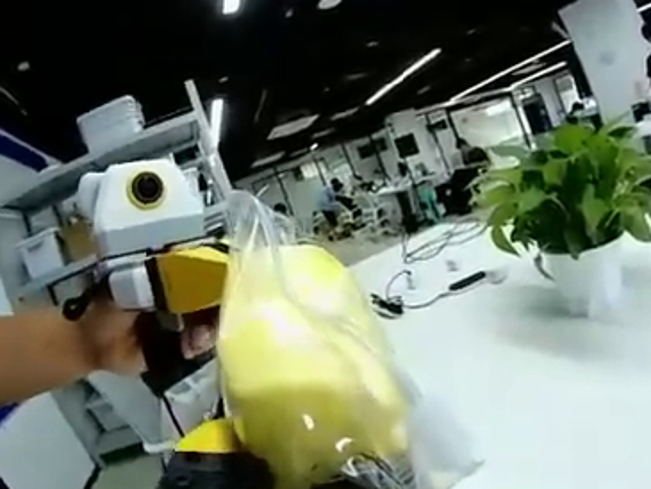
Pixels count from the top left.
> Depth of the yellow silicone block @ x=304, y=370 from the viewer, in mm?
79 mm
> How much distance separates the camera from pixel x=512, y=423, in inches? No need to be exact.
16 in
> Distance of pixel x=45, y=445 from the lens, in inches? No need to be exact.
57 in
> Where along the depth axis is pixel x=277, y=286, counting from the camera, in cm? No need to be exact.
10 cm
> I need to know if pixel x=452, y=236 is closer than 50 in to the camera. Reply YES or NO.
NO
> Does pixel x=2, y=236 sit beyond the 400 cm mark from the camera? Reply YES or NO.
NO
